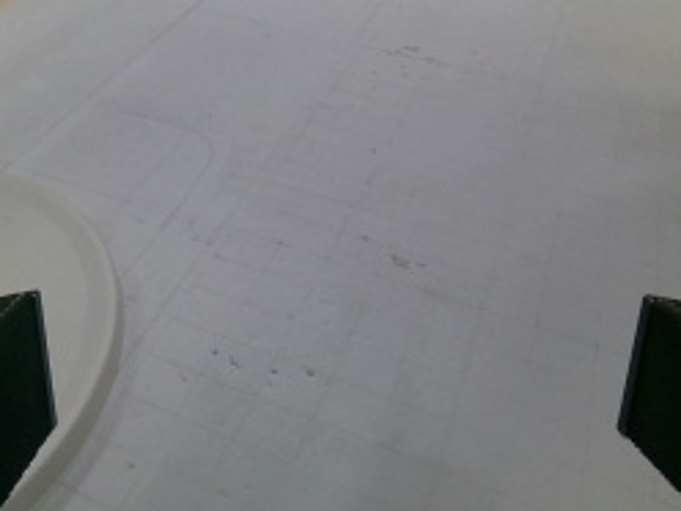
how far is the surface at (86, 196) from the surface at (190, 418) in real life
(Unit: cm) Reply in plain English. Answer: Taking depth into account, the surface at (190, 418) and the surface at (86, 196) are 14.0 centimetres apart.
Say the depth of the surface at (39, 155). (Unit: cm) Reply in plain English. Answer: The surface at (39, 155) appears at a camera distance of 31.2 centimetres.
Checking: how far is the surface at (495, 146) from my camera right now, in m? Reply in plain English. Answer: From the viewpoint of this photo, the surface at (495, 146) is 0.355 metres away.
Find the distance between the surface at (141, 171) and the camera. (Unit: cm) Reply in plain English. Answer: Looking through the camera, the surface at (141, 171) is about 31.0 centimetres away.
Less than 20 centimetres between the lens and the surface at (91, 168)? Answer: No
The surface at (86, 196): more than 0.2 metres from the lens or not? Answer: Yes
